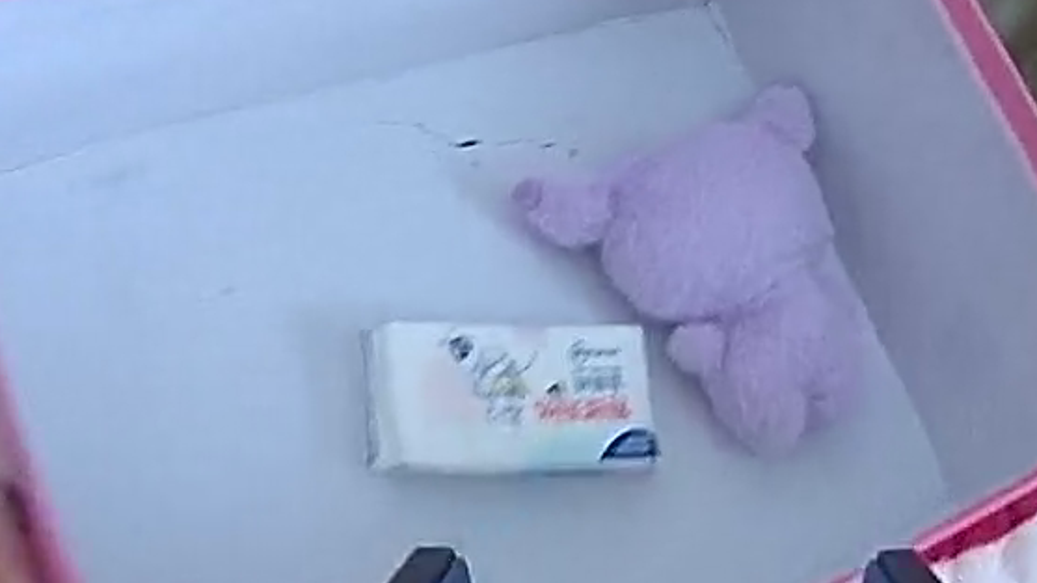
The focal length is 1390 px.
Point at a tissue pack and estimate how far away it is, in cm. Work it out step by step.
Pixel: (512, 395)
Endpoints: (367, 399), (650, 399)
Apparent span = 650 - 367 = 283 px
Physical span ~ 8.2 cm
Distance from the camera = focal length * physical span / apparent span = 1390 * 8.2 / 283 = 40.3 cm
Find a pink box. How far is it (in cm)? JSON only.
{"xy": [1034, 149], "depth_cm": 39.6}
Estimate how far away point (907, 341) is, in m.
0.461
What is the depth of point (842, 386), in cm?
42.7
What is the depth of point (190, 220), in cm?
39.6
